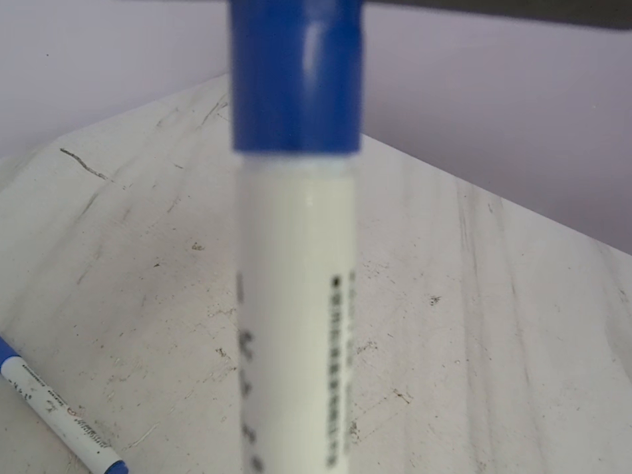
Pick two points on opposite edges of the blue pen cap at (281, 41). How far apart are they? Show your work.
Actual size ≈ 1.3 cm
Edge pixels: (230, 41), (362, 41)
Apparent size = 362 - 230 = 132 px
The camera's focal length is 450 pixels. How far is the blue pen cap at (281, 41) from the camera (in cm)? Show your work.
Depth = focal length · actual size / apparent size = 450 · 1.3 / 132 = 4.4 cm
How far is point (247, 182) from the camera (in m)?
0.046
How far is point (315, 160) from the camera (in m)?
0.044
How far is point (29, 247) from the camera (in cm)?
35.6
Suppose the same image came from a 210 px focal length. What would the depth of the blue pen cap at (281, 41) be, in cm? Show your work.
Depth = focal length · actual size / apparent size = 210 · 1.3 / 132 = 2.1 cm
